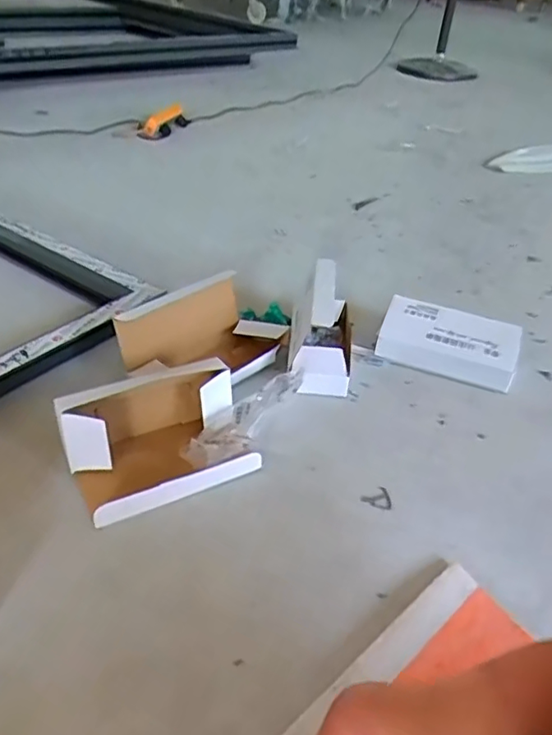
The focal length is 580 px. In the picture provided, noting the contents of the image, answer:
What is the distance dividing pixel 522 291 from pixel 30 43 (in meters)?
1.848

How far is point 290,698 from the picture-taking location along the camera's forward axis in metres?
0.544

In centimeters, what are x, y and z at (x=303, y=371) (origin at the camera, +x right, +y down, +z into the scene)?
(4.2, 0.6, 88.2)

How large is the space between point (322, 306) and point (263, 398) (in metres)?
0.252

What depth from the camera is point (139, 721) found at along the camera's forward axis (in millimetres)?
516

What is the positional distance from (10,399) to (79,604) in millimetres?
353

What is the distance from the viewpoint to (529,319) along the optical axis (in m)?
1.150

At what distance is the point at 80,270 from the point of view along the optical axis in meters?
1.051

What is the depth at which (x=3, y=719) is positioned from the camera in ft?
1.666

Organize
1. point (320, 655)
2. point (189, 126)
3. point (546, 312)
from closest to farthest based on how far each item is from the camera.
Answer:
point (320, 655)
point (546, 312)
point (189, 126)

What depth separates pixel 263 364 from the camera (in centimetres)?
89.3

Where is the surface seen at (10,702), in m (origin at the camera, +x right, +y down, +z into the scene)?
(-0.238, 0.301, 0.518)

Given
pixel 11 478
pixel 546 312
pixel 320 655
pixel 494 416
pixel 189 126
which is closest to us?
pixel 320 655

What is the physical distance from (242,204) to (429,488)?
1016 mm

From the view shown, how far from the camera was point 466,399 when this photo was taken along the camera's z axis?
0.936 metres

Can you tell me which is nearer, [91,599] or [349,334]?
[91,599]

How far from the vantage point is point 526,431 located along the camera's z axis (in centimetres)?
87.4

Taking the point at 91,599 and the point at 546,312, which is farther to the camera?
the point at 546,312

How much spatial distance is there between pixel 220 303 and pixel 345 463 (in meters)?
0.337

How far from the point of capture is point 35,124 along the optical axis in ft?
6.975

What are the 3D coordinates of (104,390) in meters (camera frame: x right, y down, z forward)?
(-0.221, 0.030, 0.745)

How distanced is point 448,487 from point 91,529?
1.506 feet
